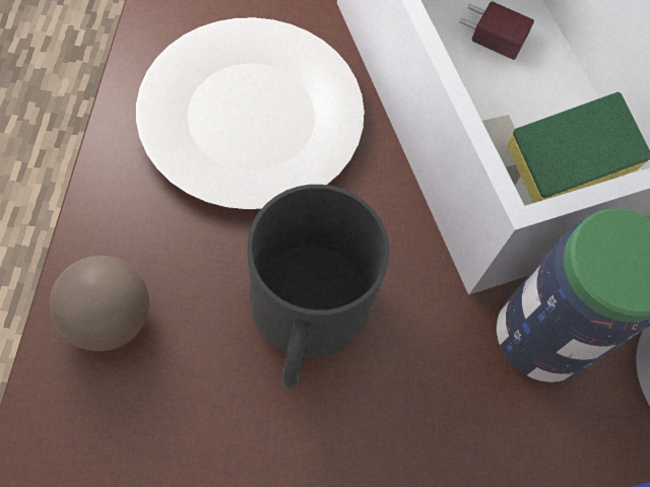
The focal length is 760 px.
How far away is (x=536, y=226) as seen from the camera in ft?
1.600

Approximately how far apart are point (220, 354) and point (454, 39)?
0.353 metres

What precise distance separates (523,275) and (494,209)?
11.3cm

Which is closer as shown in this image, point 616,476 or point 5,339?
point 616,476

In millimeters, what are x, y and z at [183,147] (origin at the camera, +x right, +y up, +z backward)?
(-114, 78, -612)

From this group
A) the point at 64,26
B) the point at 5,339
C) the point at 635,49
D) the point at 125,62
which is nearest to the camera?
the point at 635,49

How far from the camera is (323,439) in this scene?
53.5 centimetres

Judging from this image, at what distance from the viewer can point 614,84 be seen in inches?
25.31

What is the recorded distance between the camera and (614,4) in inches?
24.15

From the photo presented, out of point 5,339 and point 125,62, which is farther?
point 5,339

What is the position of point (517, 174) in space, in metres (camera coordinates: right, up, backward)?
(0.153, 0.055, -0.601)

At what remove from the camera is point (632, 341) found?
58.1 centimetres

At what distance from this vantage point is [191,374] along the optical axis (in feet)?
1.794

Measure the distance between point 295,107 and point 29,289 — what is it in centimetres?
76.0

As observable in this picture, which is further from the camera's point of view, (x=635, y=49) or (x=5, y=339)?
(x=5, y=339)

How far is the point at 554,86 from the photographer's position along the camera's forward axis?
2.199 ft

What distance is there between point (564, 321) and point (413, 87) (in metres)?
0.214

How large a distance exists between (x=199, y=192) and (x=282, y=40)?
6.49 inches

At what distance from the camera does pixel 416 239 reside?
0.603 metres

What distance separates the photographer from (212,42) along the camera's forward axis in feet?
2.141

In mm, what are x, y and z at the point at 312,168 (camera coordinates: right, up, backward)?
(-10, 60, -610)

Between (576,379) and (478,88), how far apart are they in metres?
0.262

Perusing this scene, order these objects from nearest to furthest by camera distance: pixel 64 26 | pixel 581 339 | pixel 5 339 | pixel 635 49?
pixel 581 339 < pixel 635 49 < pixel 5 339 < pixel 64 26
